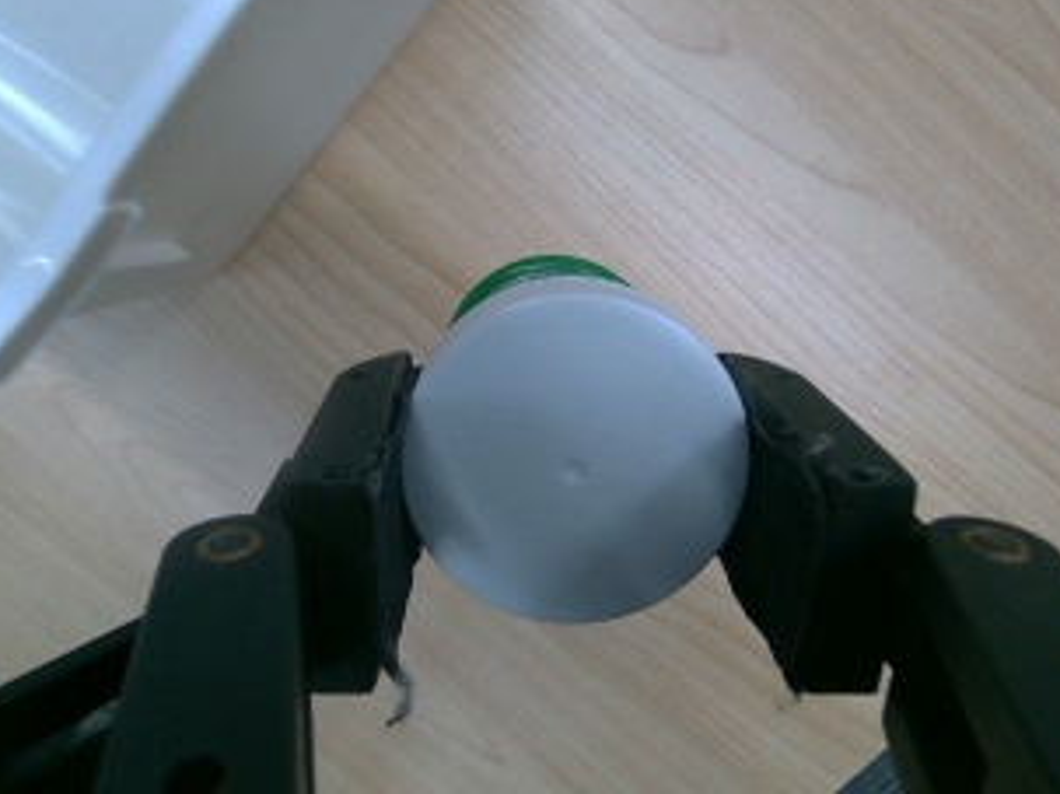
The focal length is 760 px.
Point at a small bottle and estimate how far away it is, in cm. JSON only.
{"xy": [578, 445], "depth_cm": 8.6}
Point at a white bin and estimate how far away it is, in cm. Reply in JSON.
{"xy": [54, 117], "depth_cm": 23.2}
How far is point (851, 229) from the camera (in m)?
0.24
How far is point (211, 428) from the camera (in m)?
0.25
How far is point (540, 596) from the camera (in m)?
0.09
